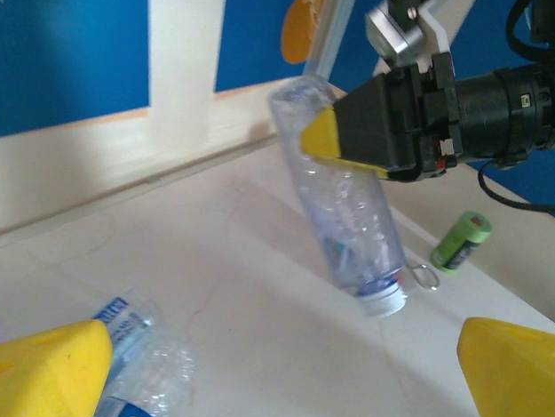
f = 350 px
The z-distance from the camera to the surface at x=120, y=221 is 53 cm.
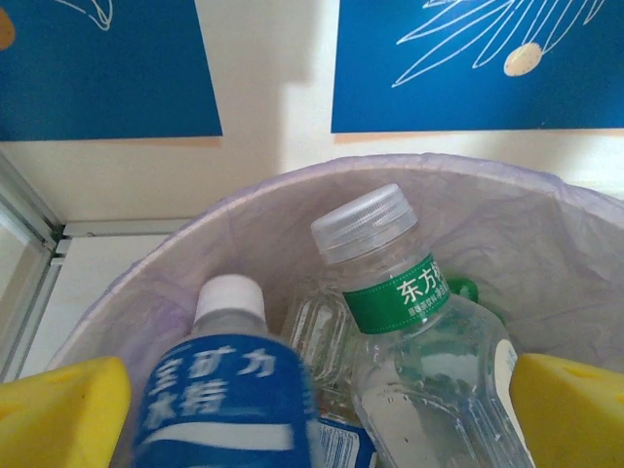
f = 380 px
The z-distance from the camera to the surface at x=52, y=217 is 52 cm.
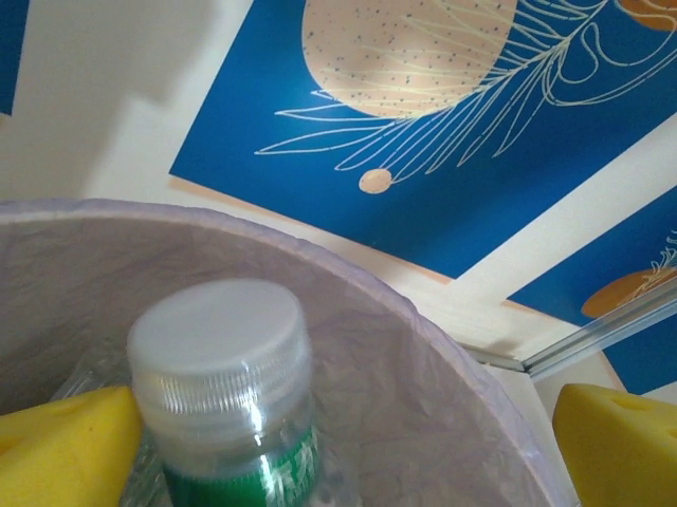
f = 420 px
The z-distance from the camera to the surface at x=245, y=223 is 16 cm.
